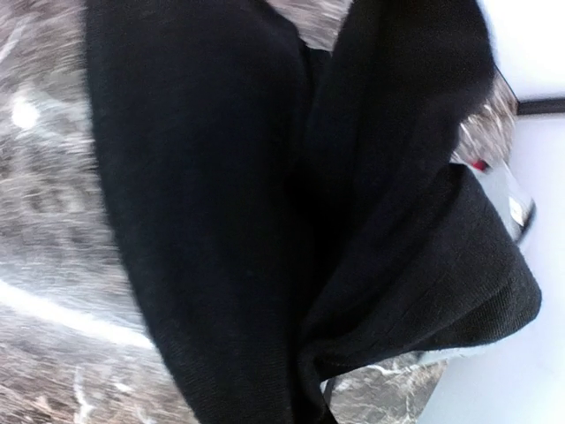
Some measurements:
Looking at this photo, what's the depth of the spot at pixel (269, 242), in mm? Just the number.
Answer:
189
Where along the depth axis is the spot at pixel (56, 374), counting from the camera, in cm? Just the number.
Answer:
17.3
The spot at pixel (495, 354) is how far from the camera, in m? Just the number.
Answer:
0.373
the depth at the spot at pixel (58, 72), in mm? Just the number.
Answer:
156
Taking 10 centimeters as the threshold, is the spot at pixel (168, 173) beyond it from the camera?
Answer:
Yep
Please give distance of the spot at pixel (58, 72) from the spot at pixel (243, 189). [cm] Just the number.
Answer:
15.7
